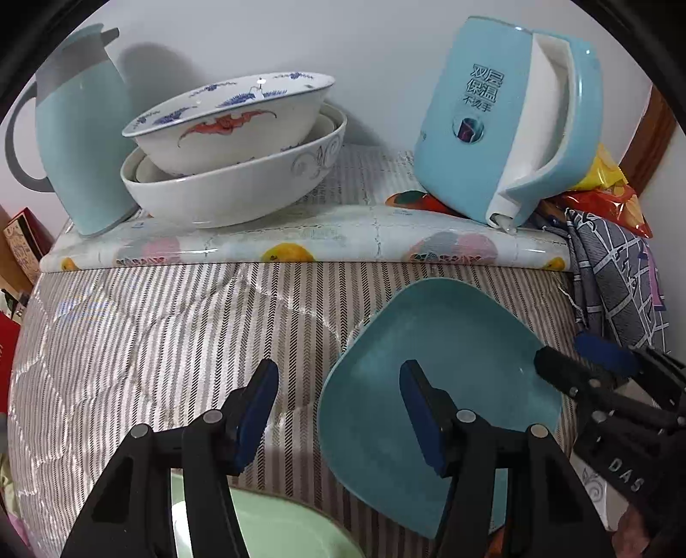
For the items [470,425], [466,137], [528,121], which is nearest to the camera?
[470,425]

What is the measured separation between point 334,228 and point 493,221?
0.147 m

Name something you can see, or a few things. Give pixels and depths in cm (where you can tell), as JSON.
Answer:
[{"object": "green plate", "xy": [279, 528]}, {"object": "teal square plate", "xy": [454, 343], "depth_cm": 15.8}, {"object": "teal thermos jug", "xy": [81, 145]}, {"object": "teal electric kettle", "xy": [509, 142], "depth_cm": 14.4}]

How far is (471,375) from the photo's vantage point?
150 millimetres

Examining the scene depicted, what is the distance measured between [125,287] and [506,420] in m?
0.310

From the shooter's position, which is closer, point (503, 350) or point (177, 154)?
point (177, 154)

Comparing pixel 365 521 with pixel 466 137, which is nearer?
pixel 365 521

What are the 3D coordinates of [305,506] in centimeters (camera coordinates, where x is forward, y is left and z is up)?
(8.9, 1.5, -9.1)

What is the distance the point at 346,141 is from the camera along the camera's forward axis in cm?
29.2

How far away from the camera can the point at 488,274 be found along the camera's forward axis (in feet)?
0.652

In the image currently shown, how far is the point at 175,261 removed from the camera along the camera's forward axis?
17.5cm

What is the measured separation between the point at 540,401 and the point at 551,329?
8.5cm

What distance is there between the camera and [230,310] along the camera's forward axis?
169 mm

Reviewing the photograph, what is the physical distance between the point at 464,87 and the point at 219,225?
0.221m

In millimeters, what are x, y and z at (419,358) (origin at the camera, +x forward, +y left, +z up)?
(154, -50, -37)

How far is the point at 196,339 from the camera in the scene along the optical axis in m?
0.158

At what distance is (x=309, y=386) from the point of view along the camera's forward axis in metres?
0.149

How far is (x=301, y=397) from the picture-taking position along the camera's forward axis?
146 millimetres
